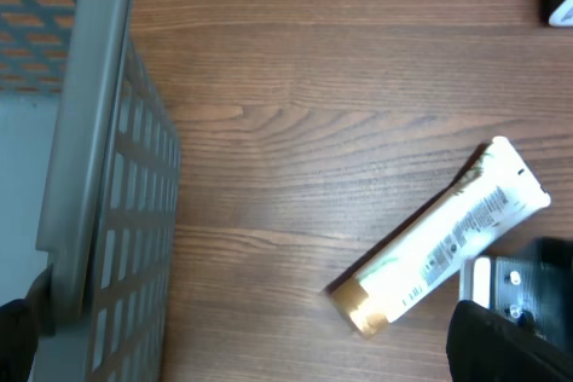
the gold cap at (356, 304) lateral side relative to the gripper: Right
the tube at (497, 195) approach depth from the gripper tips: 20.5cm
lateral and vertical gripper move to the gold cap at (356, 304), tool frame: 9.8cm right, 15.4cm down
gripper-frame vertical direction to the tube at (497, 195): Down
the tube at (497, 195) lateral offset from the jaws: 21.0cm right
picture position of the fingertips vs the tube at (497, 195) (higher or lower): Lower
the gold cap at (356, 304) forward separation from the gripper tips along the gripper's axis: 17.2cm
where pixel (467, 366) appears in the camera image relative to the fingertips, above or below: Below
